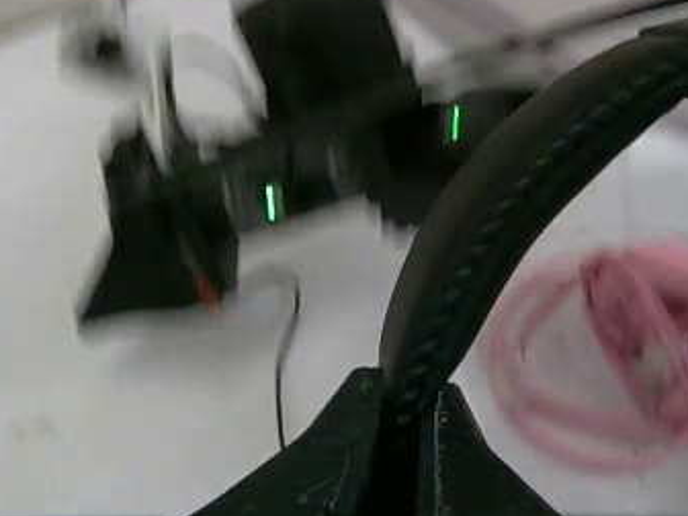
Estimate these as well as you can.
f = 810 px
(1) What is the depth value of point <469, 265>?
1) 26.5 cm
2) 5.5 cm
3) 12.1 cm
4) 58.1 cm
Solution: 3
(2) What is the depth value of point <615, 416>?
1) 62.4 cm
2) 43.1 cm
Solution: 1
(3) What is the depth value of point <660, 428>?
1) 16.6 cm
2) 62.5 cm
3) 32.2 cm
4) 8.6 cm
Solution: 2
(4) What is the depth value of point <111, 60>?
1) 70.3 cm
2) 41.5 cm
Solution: 2
